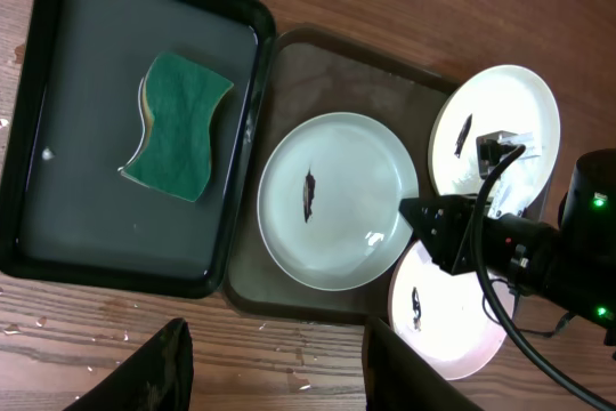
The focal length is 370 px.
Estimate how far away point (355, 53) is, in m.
0.387
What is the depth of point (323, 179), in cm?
39.3
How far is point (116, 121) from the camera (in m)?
0.330
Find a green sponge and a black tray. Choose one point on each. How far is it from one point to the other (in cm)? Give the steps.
Green sponge: at (184, 89), depth ≈ 31.8 cm
Black tray: at (90, 230), depth ≈ 33.3 cm
Difference across the image ≈ 15.1 cm
Depth difference = 33.3 − 31.8 = 1.5 cm
Distance = √(difference across the image² + depth difference²) = √(15.1² + 1.5²) = 15.2 cm
